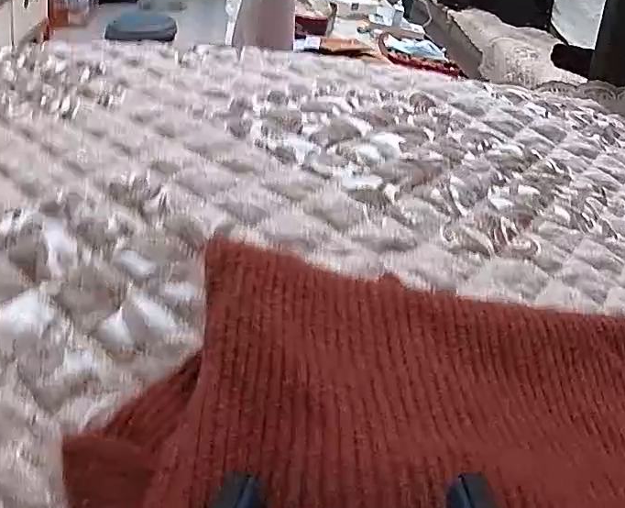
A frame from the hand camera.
> How far into the scene is the surface at 266,40, counting from the camera?
48.3 in
> Work out how far the surface at 598,427 is from the camera's viewpoint.
6.1 in
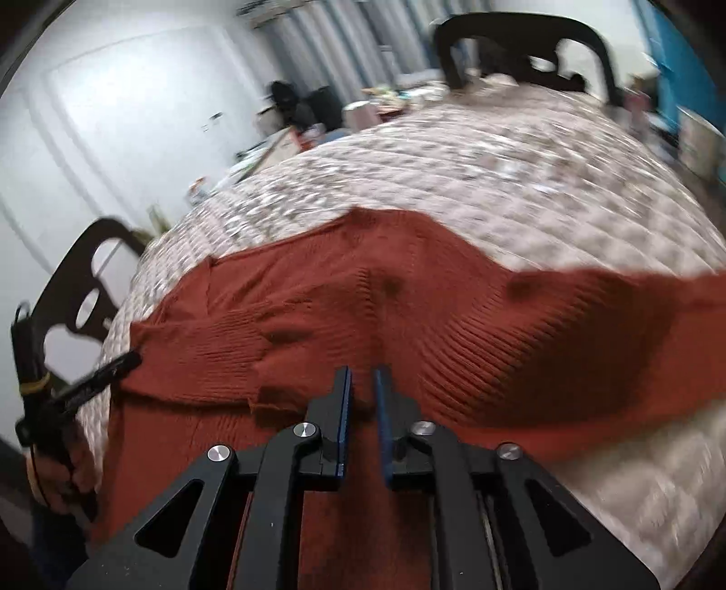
> How far into the scene is the surface at 571,401, counting from the camera?
3.1 in
> Work out how far the surface at 397,160 is from the camera's viewpoint.
10.2 in
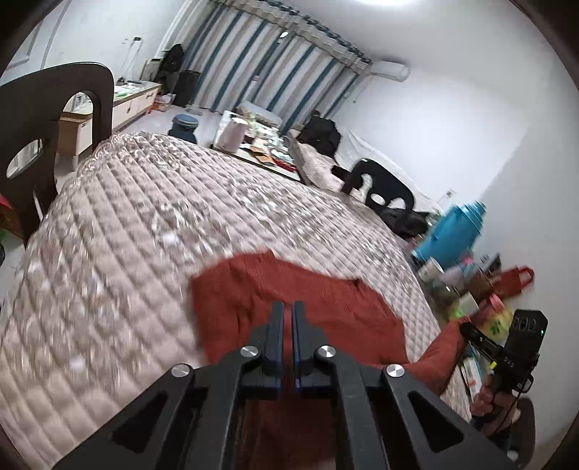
> How far into the scene is the surface at 314,371, counting from the camera?
2.9 in
> Work out how far the surface at 312,342 is from the camera's viewpoint.
3.5 in
